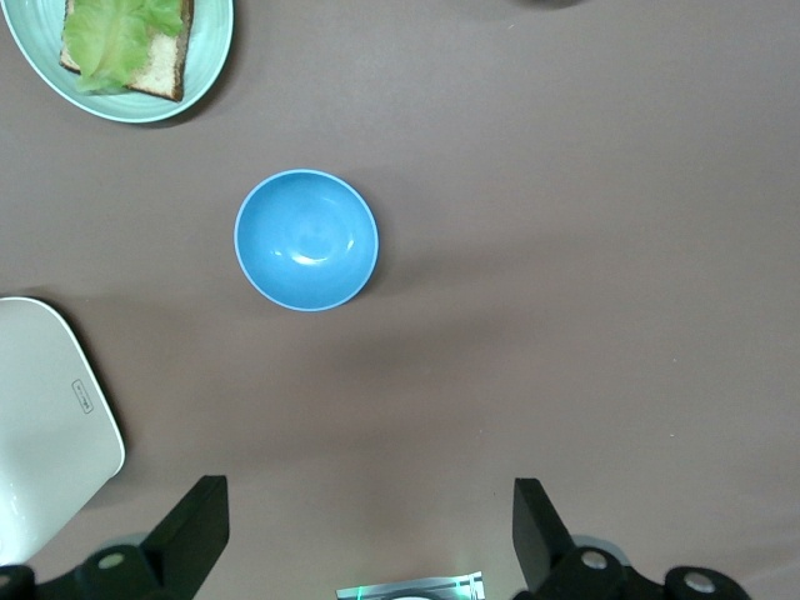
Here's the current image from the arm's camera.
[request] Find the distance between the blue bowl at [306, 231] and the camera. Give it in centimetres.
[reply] That's 48.9 cm.
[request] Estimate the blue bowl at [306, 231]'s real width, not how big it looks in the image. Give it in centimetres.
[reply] That'd be about 13.4 cm.
